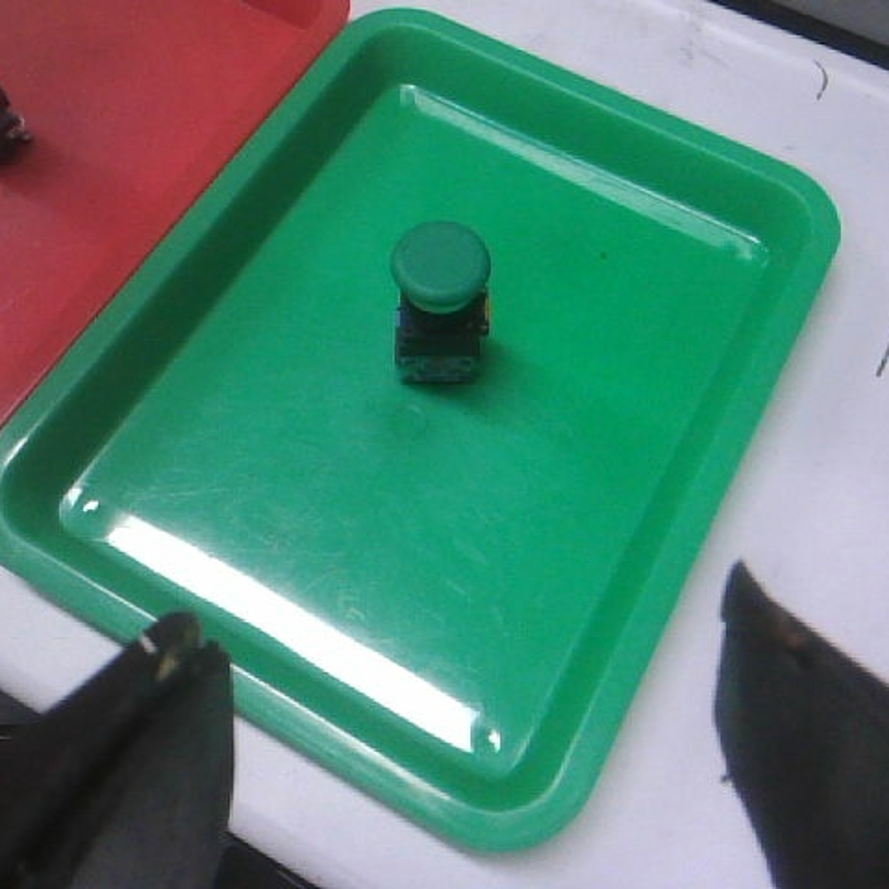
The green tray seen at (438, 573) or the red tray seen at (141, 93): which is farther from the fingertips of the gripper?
red tray
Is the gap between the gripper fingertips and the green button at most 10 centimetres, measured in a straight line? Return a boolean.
false
